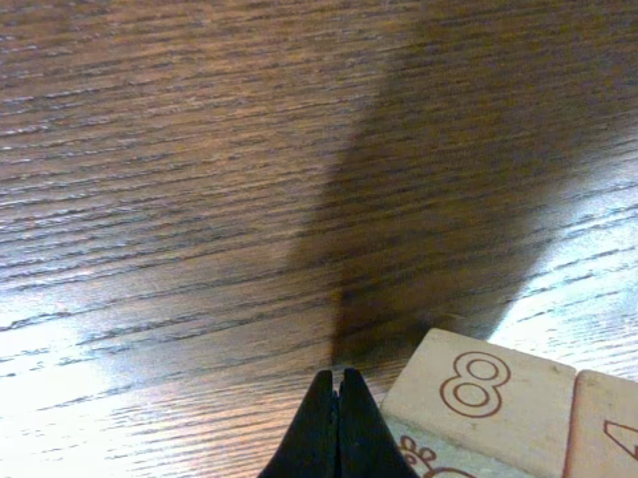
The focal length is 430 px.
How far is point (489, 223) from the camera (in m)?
0.094
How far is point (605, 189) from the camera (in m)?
0.096
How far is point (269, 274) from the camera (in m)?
0.089
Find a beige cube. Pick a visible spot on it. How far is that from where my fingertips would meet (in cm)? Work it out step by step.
Where the fingertips would meet: pixel (339, 392), depth ≈ 9.5 cm
Beige cube: pixel (480, 397), depth ≈ 8.2 cm
Forward = object depth − fingertip depth = 8.2 − 9.5 = -1.3 cm
Right of the fingertips ≈ 2.7 cm
Down from the fingertips ≈ -0.4 cm
Distance = √(forward² + right² + down²) = √((-1.3)² + 2.7² + (-0.4)²) = 3.0 cm
